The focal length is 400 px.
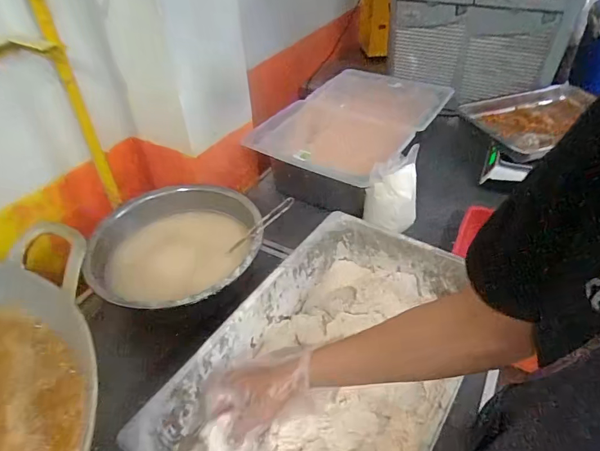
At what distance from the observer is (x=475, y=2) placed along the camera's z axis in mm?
1146

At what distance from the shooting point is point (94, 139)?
0.81 metres

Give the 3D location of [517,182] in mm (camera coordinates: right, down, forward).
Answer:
(550, -107, 1022)

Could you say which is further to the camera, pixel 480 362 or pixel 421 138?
pixel 421 138

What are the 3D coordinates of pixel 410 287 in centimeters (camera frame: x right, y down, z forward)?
(19.8, 11.1, 72.4)

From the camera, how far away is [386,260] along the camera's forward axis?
0.79 meters

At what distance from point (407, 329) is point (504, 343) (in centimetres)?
9.9

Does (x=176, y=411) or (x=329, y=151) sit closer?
(x=176, y=411)

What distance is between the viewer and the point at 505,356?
408mm

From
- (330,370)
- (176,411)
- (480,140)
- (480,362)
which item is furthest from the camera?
(480,140)

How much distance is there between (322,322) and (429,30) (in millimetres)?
1010

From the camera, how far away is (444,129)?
1.07 metres

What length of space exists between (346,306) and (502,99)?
0.83 metres

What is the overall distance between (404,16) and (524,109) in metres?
0.47

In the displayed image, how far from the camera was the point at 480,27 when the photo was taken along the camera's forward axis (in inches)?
45.93

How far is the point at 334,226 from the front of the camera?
79.4cm

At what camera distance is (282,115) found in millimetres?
1109

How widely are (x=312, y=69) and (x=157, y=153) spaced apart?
3.031 feet

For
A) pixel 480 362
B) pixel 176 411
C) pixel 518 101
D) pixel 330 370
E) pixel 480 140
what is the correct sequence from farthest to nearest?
pixel 518 101 > pixel 480 140 > pixel 176 411 > pixel 330 370 > pixel 480 362

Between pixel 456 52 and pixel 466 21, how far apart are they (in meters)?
0.09

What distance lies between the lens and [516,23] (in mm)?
1136

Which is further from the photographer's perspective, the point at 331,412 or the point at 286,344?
the point at 286,344

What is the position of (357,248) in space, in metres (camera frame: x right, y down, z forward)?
(0.117, 0.046, 0.818)
